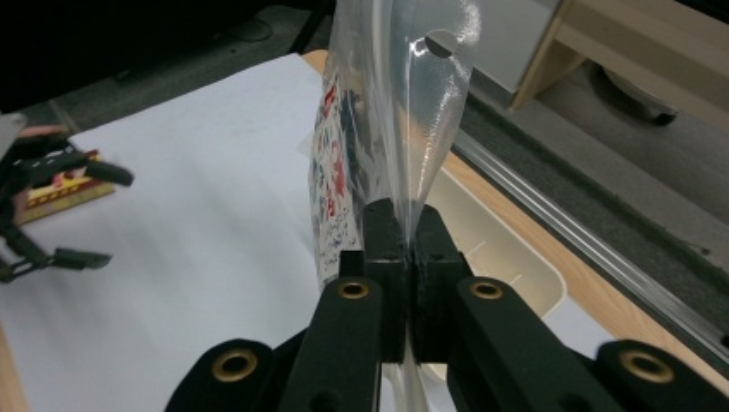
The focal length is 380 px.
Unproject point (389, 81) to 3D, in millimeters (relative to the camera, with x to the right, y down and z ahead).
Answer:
(7, -32, 96)

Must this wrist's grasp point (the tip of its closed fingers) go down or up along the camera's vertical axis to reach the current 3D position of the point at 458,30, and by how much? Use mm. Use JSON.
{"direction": "up", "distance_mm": 50}

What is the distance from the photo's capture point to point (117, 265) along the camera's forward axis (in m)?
0.415

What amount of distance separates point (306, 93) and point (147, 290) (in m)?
0.364

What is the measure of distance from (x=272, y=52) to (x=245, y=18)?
0.560 feet

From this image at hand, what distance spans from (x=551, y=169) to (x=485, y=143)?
251 millimetres

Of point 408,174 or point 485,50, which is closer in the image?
point 408,174

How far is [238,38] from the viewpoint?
1694 mm

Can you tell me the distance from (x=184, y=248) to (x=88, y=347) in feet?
0.425

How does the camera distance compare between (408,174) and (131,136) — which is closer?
(408,174)

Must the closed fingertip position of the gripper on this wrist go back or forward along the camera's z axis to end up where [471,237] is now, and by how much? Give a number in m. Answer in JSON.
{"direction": "forward", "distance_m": 0.300}

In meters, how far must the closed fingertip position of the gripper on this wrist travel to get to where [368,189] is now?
0.020

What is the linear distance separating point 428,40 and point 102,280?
1.476 feet

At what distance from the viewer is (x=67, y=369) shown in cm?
35.3

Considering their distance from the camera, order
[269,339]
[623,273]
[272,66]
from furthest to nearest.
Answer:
[623,273] > [272,66] > [269,339]

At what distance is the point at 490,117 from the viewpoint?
150.1 cm

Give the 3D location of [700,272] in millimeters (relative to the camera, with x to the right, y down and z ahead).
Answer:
(1050, 208, 1156)

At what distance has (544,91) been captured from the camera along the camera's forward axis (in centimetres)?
160.3

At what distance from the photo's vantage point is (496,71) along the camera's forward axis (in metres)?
1.489

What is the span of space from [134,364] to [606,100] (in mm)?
1869

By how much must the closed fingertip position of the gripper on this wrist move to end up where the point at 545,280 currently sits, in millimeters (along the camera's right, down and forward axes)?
(164, 65, 241)

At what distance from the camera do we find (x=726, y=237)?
1222 mm

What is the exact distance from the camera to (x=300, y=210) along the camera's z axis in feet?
1.549

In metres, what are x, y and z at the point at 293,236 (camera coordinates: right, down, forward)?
(-0.085, 0.037, 0.451)

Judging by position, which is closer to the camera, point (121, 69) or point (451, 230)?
point (451, 230)

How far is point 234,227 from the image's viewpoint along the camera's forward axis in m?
0.452

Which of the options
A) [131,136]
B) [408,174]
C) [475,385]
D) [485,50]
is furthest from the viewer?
[485,50]
